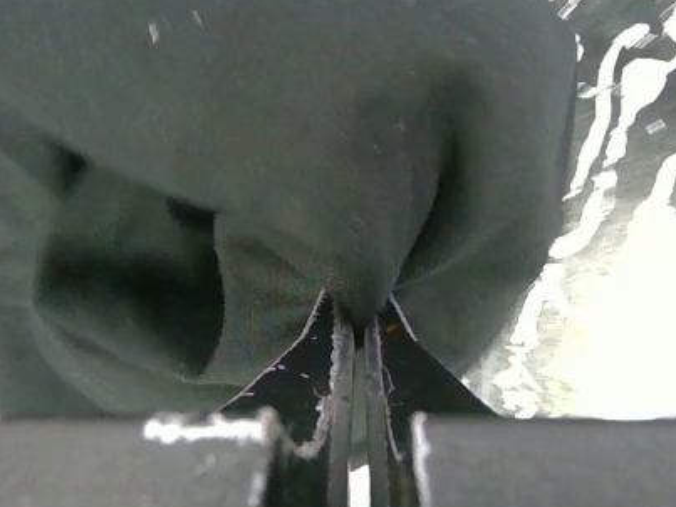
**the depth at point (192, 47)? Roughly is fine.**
roughly 7 inches

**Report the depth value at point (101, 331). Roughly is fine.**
roughly 9 inches

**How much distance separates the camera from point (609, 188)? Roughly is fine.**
roughly 11 inches

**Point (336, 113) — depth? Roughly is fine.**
roughly 6 inches

